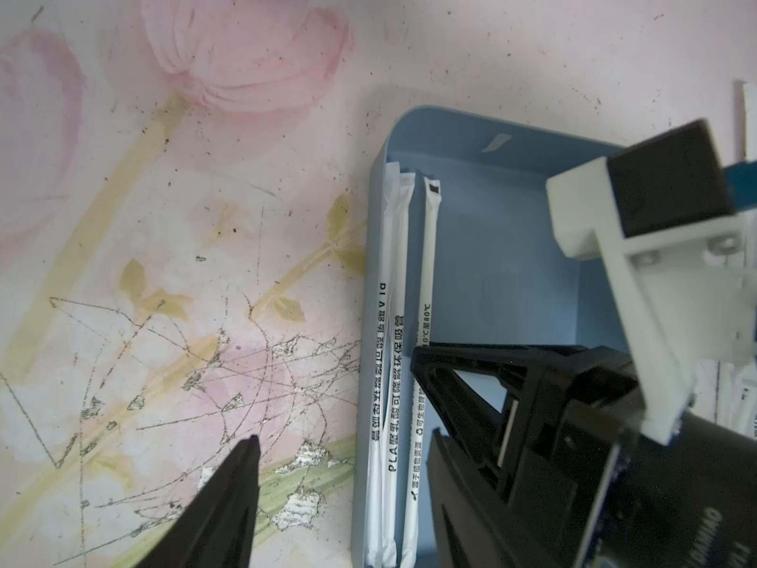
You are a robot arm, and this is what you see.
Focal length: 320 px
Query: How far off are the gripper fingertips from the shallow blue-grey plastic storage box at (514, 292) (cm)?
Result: 17.4 centimetres
